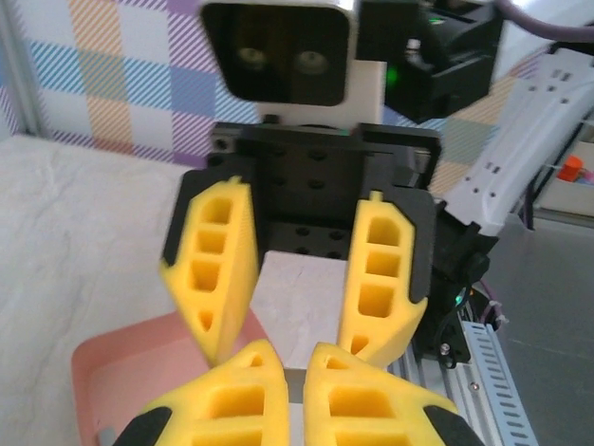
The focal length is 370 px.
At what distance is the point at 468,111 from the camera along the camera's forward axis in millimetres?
683

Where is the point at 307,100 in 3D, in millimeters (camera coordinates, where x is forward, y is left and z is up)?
(119, -4, 39)

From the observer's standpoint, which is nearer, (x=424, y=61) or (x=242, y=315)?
(x=242, y=315)

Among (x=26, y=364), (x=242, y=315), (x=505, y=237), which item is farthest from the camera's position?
(x=505, y=237)

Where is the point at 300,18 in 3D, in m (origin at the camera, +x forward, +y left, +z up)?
(0.094, -0.001, 0.052)

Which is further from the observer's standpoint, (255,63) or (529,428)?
(529,428)

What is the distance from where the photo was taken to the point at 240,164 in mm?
141

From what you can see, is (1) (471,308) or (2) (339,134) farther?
(1) (471,308)

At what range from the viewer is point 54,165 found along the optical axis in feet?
2.163

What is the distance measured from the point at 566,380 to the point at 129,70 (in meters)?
0.855

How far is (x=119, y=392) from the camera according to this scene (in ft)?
1.190

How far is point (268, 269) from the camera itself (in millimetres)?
537

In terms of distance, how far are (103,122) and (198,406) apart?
848 millimetres

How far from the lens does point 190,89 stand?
0.719 m

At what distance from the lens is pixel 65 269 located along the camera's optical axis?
0.477m

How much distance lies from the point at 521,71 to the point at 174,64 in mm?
614

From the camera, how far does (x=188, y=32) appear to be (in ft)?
2.166

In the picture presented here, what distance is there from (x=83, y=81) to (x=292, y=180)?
2.485 ft

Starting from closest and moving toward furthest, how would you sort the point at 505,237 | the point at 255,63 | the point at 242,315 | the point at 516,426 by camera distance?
1. the point at 255,63
2. the point at 242,315
3. the point at 516,426
4. the point at 505,237

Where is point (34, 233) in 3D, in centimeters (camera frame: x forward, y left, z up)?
(51.8, 37.1, -1.5)

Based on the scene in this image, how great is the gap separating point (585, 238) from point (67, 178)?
97.3 centimetres

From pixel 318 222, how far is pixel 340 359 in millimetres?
97

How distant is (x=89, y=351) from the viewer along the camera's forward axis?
0.360 metres
